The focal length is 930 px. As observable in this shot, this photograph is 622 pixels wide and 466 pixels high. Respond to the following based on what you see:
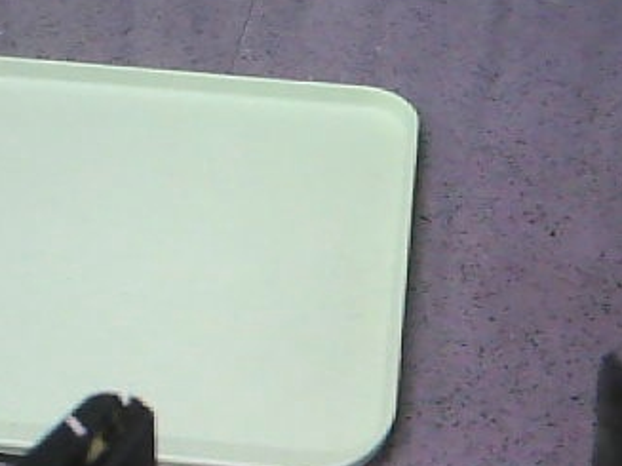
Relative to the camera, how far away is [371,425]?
0.368 m

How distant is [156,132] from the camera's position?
51.9 centimetres

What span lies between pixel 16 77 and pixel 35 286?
7.16 inches

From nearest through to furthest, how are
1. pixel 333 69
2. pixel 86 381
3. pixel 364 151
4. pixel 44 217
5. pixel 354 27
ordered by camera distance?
pixel 86 381
pixel 44 217
pixel 364 151
pixel 333 69
pixel 354 27

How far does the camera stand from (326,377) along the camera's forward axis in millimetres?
389

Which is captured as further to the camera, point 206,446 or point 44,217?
point 44,217

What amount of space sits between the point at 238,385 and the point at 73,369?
69mm

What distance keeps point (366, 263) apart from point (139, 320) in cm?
10.7

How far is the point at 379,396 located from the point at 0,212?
213 mm

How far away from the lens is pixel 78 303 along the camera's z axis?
42.1 centimetres

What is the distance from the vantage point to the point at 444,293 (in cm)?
42.9

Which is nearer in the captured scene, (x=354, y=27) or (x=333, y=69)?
(x=333, y=69)

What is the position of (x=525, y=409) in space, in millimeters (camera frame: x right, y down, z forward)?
(87, 71, 379)

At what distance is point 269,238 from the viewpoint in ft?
1.489

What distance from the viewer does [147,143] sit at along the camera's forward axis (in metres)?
0.511

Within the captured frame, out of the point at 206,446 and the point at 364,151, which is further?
the point at 364,151

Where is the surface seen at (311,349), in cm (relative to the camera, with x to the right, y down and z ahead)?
(0.0, 4.9, 40.0)

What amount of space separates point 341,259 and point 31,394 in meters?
0.148

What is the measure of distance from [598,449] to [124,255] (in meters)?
0.353

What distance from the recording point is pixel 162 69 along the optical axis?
57.5 centimetres

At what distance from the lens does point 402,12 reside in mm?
632

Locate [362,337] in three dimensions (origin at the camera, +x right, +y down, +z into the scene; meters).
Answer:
(0.022, 0.045, 0.405)

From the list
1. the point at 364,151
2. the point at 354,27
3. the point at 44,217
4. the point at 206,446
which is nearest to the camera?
the point at 206,446
